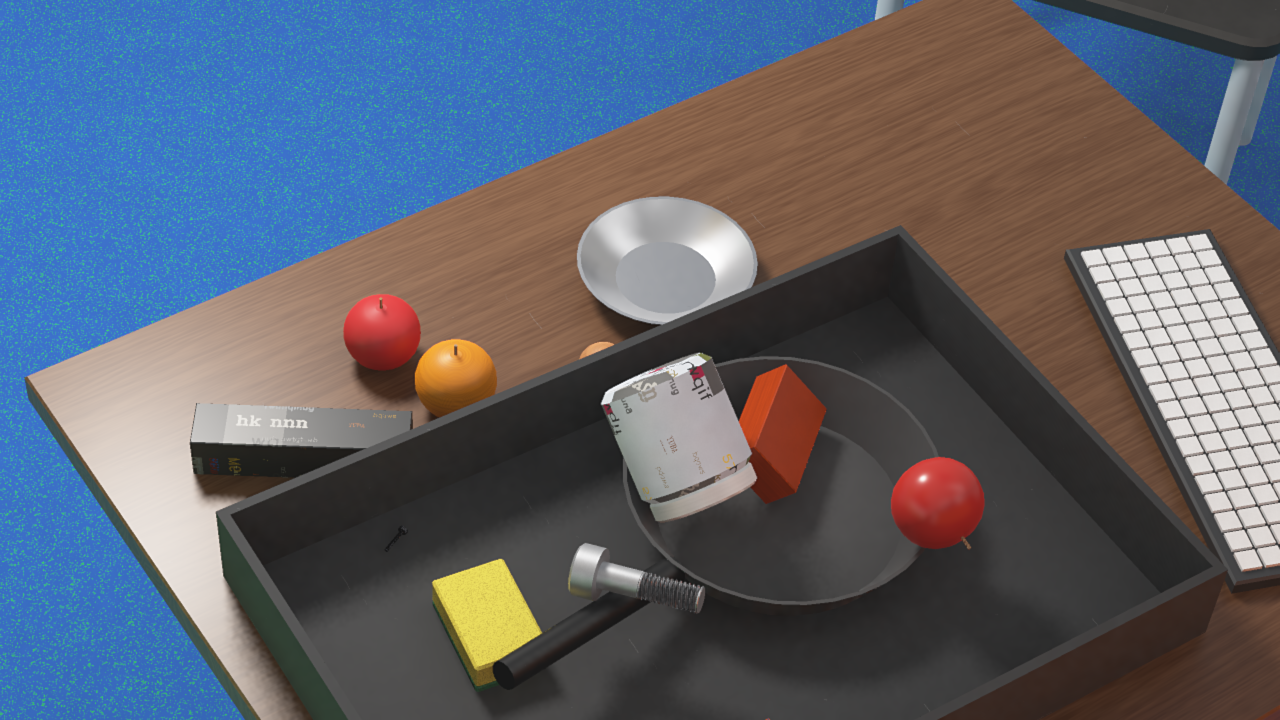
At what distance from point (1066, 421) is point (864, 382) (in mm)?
157

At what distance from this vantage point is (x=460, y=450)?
1.883 meters

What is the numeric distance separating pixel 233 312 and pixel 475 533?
11.81 inches

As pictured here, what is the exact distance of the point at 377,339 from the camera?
1.945 metres

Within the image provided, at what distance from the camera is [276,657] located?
1787 millimetres

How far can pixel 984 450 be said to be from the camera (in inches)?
76.97

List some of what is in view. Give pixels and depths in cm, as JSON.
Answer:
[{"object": "plate", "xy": [664, 258], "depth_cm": 207.8}, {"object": "sponge", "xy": [483, 618], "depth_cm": 178.6}]

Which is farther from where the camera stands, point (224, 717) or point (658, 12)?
point (658, 12)

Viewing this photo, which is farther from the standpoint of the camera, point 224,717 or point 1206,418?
point 224,717

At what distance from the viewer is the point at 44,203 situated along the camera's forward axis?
2949mm

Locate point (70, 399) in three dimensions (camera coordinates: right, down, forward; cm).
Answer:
(-44.0, 3.1, 194.8)

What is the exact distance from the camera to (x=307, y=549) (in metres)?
1.857

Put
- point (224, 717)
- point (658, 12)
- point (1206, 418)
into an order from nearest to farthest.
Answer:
point (1206, 418)
point (224, 717)
point (658, 12)

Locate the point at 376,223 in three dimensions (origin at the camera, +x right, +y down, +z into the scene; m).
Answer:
(-0.309, -0.160, 2.953)

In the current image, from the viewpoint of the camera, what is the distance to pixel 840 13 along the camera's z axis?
3.256 meters

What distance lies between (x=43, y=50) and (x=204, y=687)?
999 mm

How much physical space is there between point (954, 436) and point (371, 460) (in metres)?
0.460

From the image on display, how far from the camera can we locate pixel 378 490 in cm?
186.0
